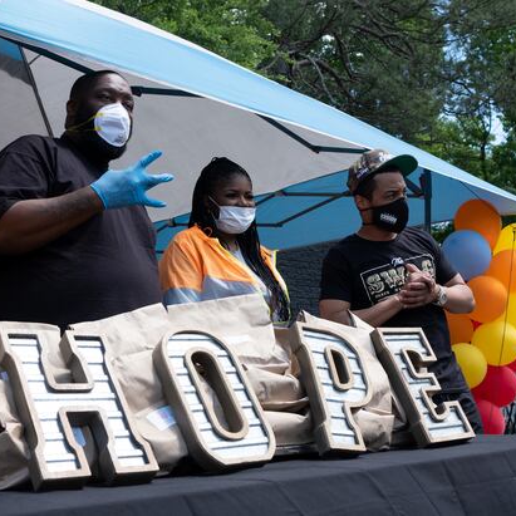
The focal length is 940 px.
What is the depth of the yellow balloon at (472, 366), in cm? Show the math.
Edge pixels: (458, 343), (477, 386)
Physical size ~ 26.8 cm
Size in pixels = sqrt((477 - 458)**2 + (386 - 343)**2) = 47 px
Depth = focal length * physical size / size in pixels = 940 * 26.8 / 47 = 536.0 cm
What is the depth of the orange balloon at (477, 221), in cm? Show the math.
Edge pixels: (457, 209), (500, 232)
Physical size ~ 29.6 cm
Size in pixels = sqrt((500 - 457)**2 + (232 - 209)**2) = 49 px
Depth = focal length * physical size / size in pixels = 940 * 29.6 / 49 = 567.8 cm
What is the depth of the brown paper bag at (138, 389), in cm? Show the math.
Edge pixels: (82, 322), (173, 466)
Physical size ~ 29.7 cm
Size in pixels = sqrt((173 - 82)**2 + (466 - 322)**2) = 170 px
Depth = focal length * physical size / size in pixels = 940 * 29.7 / 170 = 164.2 cm
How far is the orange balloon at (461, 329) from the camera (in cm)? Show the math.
Edge pixels: (460, 313), (460, 343)
Physical size ~ 17.3 cm
Size in pixels = 343 - 313 = 30 px
Depth = focal length * physical size / size in pixels = 940 * 17.3 / 30 = 542.1 cm
